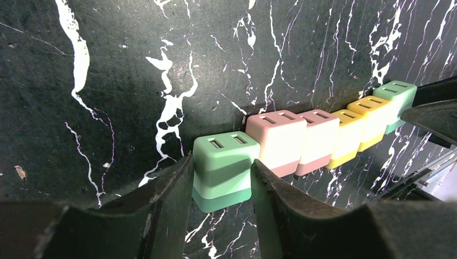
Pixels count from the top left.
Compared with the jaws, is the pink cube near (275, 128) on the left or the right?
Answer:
It's right for the pink cube near (275, 128).
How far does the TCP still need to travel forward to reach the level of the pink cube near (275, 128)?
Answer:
I'd say 1.8 cm.
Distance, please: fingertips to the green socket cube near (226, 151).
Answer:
I estimate 1.2 cm.
